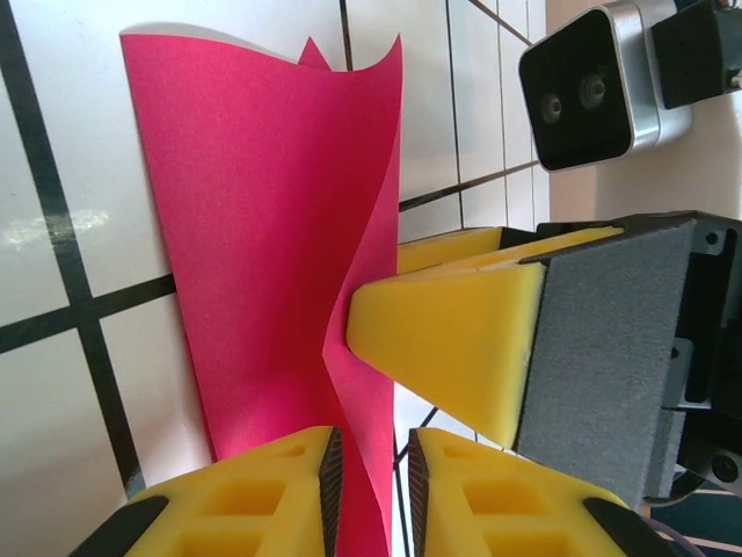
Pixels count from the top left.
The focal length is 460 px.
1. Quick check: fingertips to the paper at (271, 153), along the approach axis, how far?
0.048 m
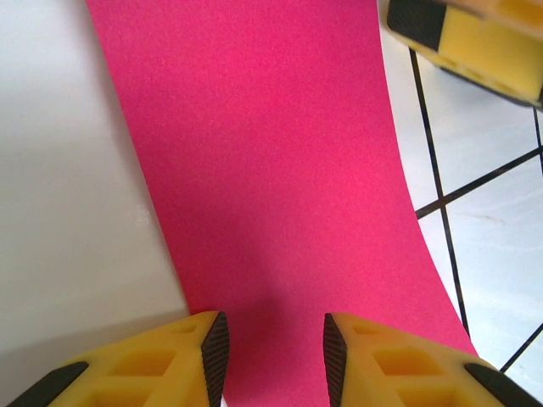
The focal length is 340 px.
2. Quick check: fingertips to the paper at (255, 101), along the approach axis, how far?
0.034 m
